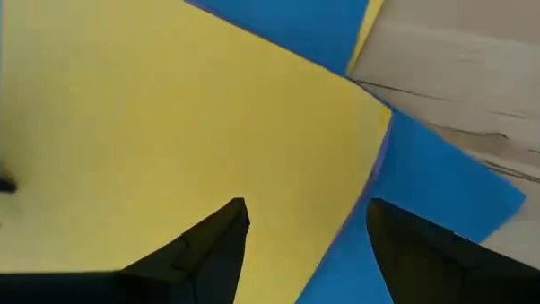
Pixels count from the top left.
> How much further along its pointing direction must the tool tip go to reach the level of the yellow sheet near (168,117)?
67mm
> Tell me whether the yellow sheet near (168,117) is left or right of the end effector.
left
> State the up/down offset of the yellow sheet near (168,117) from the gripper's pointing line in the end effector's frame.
up 22mm
